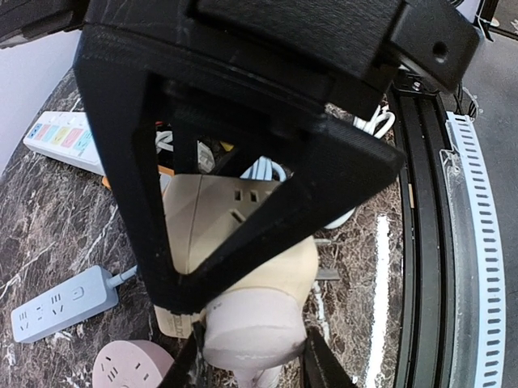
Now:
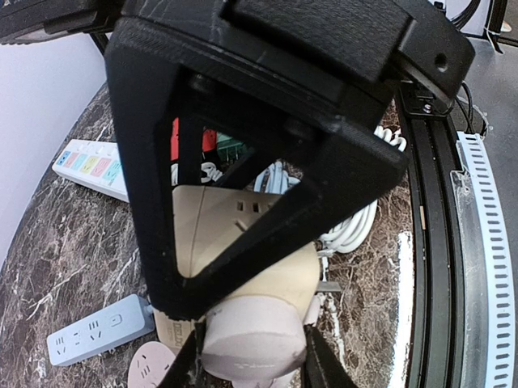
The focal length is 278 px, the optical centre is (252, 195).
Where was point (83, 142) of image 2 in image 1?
[55, 114]
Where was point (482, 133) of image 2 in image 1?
[471, 114]
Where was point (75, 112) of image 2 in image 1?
[50, 85]
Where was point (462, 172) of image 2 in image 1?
[452, 152]
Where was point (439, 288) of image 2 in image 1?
[429, 270]
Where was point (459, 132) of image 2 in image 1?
[448, 113]
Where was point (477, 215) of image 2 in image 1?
[467, 196]
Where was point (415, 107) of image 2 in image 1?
[404, 84]
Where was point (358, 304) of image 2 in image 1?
[344, 284]
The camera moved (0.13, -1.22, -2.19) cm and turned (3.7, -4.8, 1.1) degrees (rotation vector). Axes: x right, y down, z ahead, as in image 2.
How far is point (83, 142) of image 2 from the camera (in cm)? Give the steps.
In image 1: (55, 114)
Lens distortion: too large to triangulate
Depth by eye ≈ 45.2 cm
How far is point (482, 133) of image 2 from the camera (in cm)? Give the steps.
In image 1: (471, 114)
Lens distortion: too large to triangulate
Depth by eye ≈ 29.9 cm
